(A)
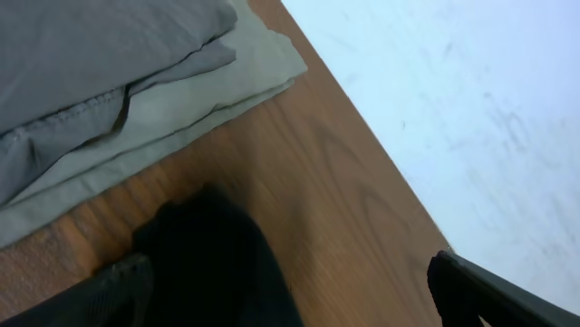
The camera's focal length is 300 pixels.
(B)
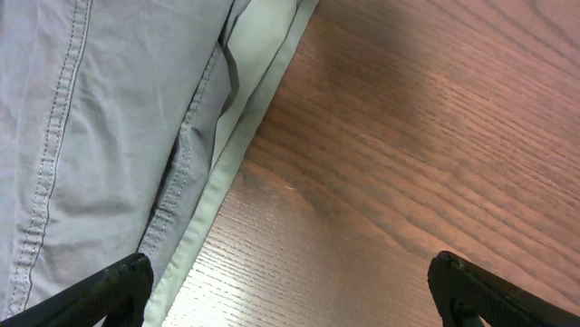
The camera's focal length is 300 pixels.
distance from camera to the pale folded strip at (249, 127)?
about 21.7 cm
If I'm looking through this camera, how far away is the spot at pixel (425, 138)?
about 23.5 cm
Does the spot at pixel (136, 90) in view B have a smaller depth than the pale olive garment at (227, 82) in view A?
yes
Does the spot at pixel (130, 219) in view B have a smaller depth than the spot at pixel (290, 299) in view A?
yes
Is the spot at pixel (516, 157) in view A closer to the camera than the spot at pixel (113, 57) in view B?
no
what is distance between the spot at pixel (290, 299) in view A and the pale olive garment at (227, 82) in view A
about 18.7 cm
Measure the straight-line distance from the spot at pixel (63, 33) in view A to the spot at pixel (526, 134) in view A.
about 41.6 cm
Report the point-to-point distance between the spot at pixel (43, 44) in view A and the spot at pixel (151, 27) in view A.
about 6.7 cm
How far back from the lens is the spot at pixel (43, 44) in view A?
about 15.9 cm
